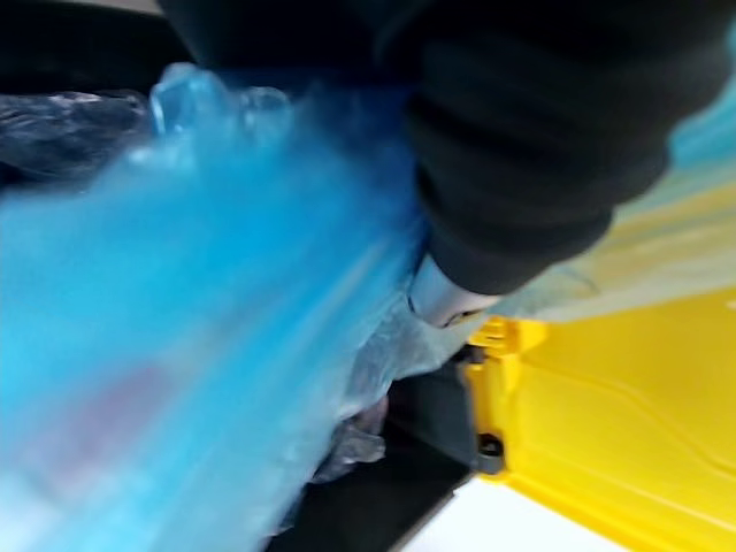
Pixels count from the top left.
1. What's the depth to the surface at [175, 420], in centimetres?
8.1 cm
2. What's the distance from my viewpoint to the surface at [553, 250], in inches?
2.7 in
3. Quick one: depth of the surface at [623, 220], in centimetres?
18.0 cm
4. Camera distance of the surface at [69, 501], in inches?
2.7 in
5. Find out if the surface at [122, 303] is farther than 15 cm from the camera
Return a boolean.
false
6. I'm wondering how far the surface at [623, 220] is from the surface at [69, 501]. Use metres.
0.233 m
